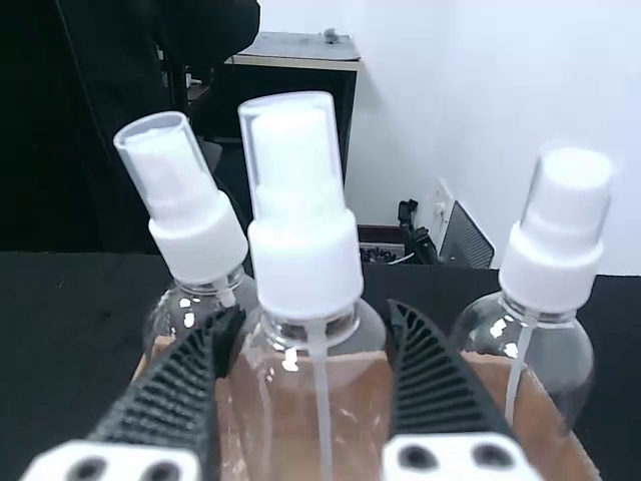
Q: Quick one: depth of pixel (618, 249)?
A: Close to 580 mm.
Q: As seen in the photo, which lies farther from the camera: pixel (420, 405) or pixel (407, 165)?
A: Pixel (407, 165) is deeper.
Q: For this image, determine the depth of pixel (66, 310).
A: Somewhere near 252 mm.
Q: Pick the nearer of pixel (424, 89) and pixel (98, 405).
A: Pixel (98, 405) sits closer.
Q: Camera-to-pixel (391, 19) range?
A: It's roughly 1166 mm from the lens.
Q: Measure the straight-line distance from pixel (420, 405) to pixel (391, 19).
A: About 1239 mm, straight-line.
